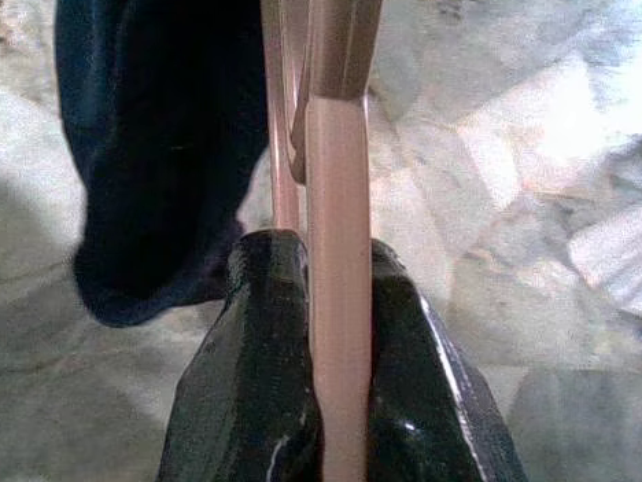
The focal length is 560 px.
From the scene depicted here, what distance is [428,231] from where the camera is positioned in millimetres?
900

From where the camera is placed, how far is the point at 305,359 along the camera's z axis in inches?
2.39

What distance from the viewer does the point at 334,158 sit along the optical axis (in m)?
0.065

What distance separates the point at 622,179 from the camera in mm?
1084

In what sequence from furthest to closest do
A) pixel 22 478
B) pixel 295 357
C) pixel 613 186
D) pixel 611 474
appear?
pixel 613 186
pixel 611 474
pixel 22 478
pixel 295 357

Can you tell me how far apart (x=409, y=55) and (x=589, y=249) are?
46.4 cm

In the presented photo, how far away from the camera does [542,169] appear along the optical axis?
3.361 ft

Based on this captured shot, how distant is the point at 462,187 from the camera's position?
0.951 metres

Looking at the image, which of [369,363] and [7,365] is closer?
[369,363]

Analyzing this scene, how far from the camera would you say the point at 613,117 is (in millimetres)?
1133

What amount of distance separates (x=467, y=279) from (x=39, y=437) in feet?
2.137

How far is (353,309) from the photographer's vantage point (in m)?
0.062

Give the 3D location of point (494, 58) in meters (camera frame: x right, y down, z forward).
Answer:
(0.326, -0.344, 1.077)

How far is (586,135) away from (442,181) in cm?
35.2

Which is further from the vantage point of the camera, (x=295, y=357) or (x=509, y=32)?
(x=509, y=32)

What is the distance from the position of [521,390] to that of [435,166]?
1.259 ft

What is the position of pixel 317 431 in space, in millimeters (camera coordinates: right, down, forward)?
(0, 20, 57)

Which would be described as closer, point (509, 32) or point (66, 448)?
point (66, 448)

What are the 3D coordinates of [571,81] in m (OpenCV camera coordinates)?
(0.490, -0.312, 1.127)

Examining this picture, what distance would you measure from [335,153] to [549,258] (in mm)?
978

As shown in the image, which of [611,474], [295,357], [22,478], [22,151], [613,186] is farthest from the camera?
[613,186]

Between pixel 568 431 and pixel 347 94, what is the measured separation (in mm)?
950

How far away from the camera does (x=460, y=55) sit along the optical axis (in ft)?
3.444
